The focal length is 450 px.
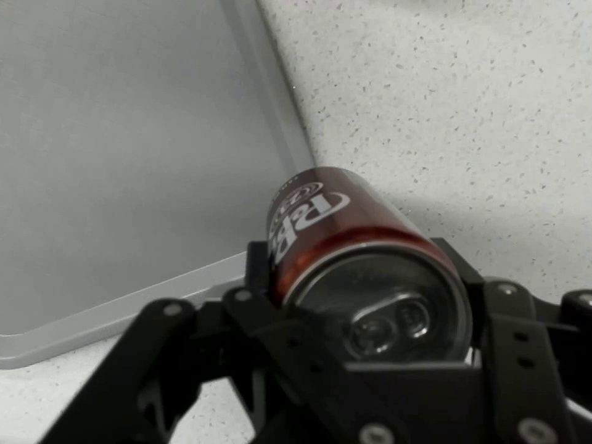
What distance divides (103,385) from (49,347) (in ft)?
0.947

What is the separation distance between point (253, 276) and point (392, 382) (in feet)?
0.206

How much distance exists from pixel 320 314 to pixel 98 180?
0.724 feet

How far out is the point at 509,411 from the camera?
2.99 inches

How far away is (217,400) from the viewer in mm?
381

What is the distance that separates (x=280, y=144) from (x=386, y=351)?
0.185 m

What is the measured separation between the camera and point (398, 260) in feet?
0.428

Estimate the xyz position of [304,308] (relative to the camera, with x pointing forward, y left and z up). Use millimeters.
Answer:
(132, -2, -25)

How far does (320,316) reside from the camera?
0.133 meters

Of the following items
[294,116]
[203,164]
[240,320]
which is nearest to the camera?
[240,320]

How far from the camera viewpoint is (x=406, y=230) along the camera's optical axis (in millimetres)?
135

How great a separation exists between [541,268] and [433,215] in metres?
0.102

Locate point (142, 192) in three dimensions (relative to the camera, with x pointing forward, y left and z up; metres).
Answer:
(0.301, 0.105, 0.020)

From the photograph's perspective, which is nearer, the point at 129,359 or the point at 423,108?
the point at 129,359

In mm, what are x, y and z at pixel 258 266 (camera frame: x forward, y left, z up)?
(149, 13, -15)

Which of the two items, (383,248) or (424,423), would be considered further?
(383,248)

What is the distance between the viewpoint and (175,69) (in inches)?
10.75

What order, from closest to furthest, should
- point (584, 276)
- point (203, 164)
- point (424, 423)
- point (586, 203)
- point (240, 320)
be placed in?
point (424, 423)
point (240, 320)
point (203, 164)
point (586, 203)
point (584, 276)

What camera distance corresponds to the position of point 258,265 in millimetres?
150

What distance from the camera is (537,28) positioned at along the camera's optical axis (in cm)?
29.1

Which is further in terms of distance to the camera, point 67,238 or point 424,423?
point 67,238

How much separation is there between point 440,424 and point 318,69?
0.244 metres

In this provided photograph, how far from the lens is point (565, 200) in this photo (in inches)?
13.43
